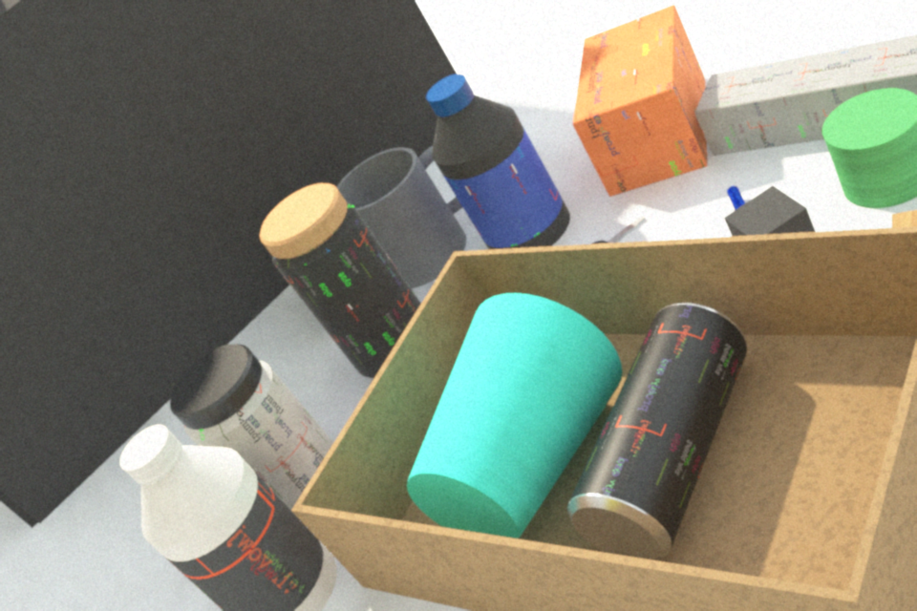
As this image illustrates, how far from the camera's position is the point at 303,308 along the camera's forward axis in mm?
876

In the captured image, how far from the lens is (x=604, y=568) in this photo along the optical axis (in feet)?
1.501

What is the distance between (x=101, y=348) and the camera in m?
0.830

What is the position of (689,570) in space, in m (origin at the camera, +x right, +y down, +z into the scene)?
(0.092, 0.106, 0.429)

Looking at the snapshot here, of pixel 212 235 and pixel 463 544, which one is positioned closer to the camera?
pixel 463 544

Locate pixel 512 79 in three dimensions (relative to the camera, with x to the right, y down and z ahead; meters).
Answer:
(0.050, -0.209, 0.995)

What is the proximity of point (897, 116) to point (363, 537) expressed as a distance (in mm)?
383

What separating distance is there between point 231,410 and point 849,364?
1.139 feet

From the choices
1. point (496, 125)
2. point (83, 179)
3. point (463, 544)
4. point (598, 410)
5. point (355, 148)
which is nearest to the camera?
point (463, 544)

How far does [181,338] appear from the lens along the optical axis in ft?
2.848

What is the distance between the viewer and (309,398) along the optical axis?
2.557ft

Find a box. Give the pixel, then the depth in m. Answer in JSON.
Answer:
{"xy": [641, 102], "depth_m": 0.723}

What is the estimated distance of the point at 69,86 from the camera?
30.39 inches

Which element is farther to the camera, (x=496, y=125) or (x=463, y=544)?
(x=496, y=125)

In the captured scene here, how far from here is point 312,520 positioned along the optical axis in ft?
1.879

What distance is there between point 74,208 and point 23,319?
0.089 meters

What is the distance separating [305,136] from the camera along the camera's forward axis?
2.928 ft

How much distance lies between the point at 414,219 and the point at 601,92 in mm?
161
